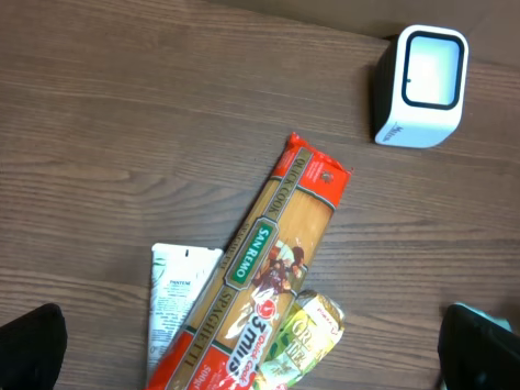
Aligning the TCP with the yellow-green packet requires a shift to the right.
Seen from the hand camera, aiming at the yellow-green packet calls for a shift down.
